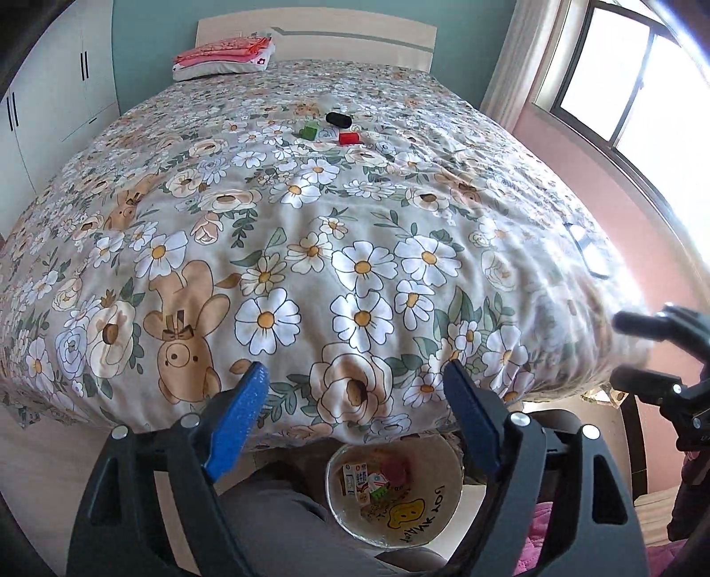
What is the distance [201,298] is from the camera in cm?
24.4

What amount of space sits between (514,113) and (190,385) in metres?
2.24

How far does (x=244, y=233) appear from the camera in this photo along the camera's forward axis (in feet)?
1.02

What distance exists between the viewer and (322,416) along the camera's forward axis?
24.1 cm

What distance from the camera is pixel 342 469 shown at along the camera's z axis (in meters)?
0.55

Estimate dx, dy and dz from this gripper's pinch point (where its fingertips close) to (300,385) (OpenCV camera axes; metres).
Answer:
(-0.053, 0.047, 0.103)

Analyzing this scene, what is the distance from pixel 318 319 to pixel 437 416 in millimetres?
176

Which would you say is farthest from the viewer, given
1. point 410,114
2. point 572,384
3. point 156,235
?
point 410,114

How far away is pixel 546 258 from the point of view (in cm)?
35.2

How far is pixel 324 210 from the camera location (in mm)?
344

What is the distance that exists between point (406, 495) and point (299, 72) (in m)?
1.86

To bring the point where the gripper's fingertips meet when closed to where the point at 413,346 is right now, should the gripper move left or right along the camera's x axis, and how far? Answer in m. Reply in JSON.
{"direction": "right", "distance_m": 0.053}

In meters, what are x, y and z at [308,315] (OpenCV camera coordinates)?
(-0.047, 0.019, 0.250)

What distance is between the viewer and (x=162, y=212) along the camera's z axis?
1.026ft

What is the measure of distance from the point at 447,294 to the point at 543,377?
186 mm

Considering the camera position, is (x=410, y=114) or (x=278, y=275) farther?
(x=410, y=114)

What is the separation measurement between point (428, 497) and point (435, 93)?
1.68 m

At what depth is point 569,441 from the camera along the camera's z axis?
0.200 ft

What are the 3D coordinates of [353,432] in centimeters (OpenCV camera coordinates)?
(-0.5, 14.9, 27.2)

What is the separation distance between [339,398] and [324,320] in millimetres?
74

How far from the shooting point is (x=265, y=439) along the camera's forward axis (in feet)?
0.81

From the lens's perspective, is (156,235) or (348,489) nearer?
(156,235)

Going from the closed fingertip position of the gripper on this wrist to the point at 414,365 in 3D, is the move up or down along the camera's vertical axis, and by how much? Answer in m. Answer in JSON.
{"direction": "down", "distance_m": 0.033}

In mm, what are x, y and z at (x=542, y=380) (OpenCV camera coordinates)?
(250, 115, 295)

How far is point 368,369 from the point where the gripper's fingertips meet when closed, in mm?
117

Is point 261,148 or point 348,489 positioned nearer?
point 261,148

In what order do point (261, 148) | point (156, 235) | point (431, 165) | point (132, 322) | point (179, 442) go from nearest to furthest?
point (179, 442) < point (132, 322) < point (156, 235) < point (261, 148) < point (431, 165)
